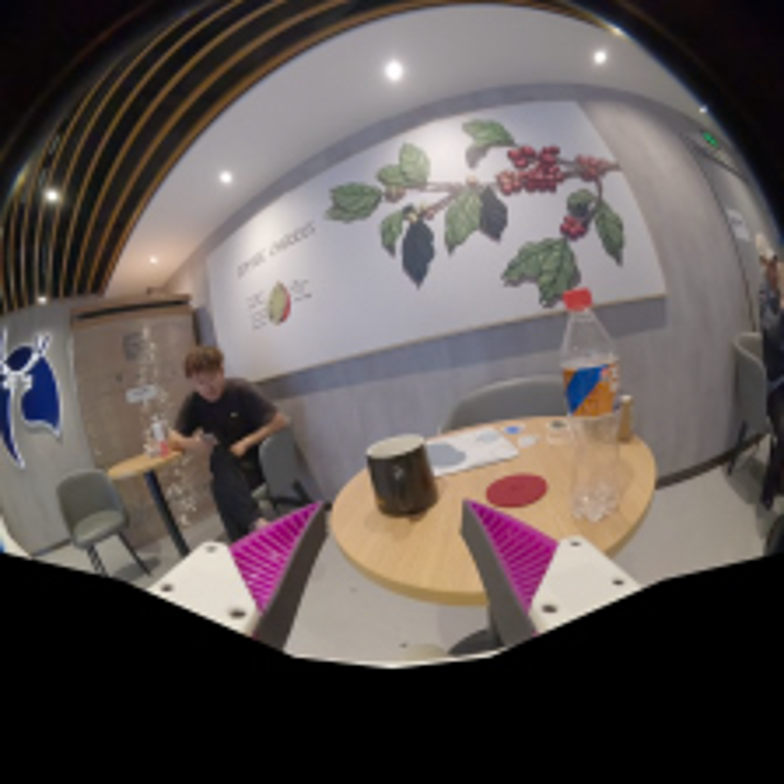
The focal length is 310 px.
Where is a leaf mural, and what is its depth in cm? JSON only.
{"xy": [474, 204], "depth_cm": 123.5}
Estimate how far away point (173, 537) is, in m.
1.337
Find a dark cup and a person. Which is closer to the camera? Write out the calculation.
Dark cup: pixel (400, 474), depth ≈ 39.7 cm
Person: pixel (232, 435), depth ≈ 158.4 cm
Compare the depths: 39.7 < 158.4
Answer: dark cup
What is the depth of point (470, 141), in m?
1.130
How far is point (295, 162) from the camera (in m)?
1.559
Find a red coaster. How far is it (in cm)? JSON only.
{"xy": [516, 488], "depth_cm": 40.0}
